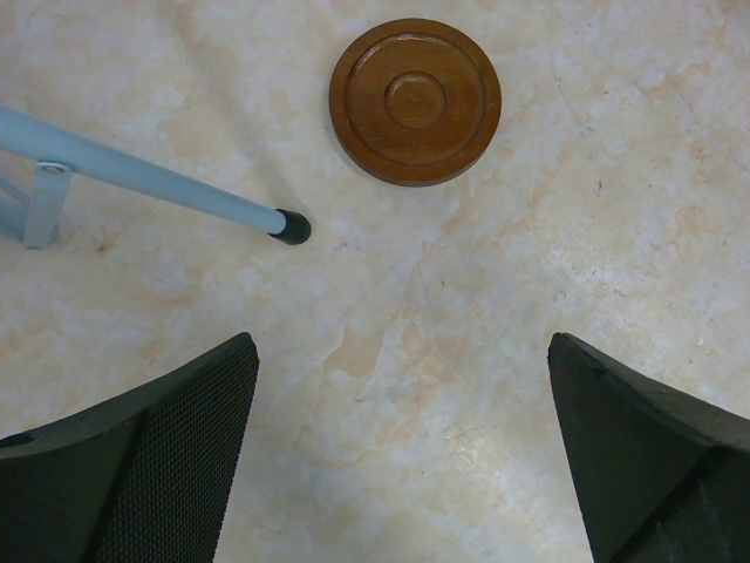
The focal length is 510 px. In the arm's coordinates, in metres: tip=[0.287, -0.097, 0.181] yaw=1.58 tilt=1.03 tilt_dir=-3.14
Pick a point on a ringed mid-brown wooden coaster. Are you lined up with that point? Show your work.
Ringed mid-brown wooden coaster: at (416, 87)
Where the gripper would land if lowered straight down: (400, 356)
Error right in the picture: about 0.011 m
Error up in the picture: about 0.171 m
Picture right, in the arm's axes = (cos(yaw), sin(yaw)) = (cos(1.58), sin(1.58)) = (-0.009, 1.000)
Picture up, in the arm's axes = (-sin(yaw), cos(yaw)) = (-1.000, -0.009)
Move = error right * picture right + error up * picture up = 0.011 * (-0.009, 1.000) + 0.171 * (-1.000, -0.009) = (-0.171, 0.009) m
Target = tip + move = (0.287, -0.097) + (-0.171, 0.009) = (0.116, -0.088) m
Distance to move = sqrt((-0.171)^2 + 0.009^2) = 0.171 m
Lined up (within 0.02 m)? 0.171 >= 0.02, so no
